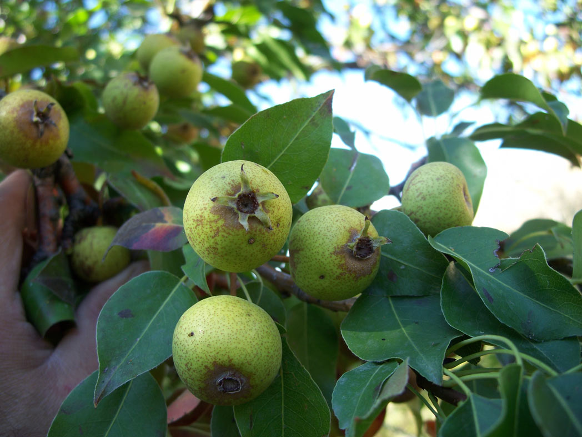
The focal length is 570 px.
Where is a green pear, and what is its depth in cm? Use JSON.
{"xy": [237, 216], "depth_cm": 16.8}
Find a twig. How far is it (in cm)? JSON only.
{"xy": [300, 293], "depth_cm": 22.5}
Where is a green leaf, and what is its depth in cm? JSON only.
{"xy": [138, 327], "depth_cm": 19.4}
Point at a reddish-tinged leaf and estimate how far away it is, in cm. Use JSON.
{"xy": [153, 231], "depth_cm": 20.5}
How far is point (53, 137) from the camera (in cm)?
24.0
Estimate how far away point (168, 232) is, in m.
0.205
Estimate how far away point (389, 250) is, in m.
0.202
